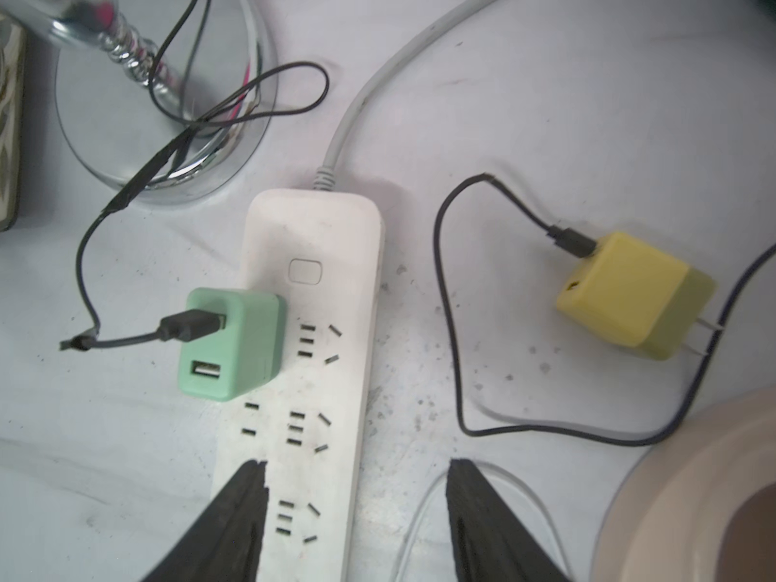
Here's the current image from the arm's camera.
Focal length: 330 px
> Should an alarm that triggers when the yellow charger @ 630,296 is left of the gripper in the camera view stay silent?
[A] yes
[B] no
[A]
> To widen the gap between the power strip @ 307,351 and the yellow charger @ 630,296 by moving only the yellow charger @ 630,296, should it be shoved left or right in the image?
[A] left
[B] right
[B]
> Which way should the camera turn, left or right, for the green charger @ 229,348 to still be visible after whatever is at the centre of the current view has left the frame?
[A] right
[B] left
[B]
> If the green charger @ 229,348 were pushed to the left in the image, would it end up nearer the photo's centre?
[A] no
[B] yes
[A]
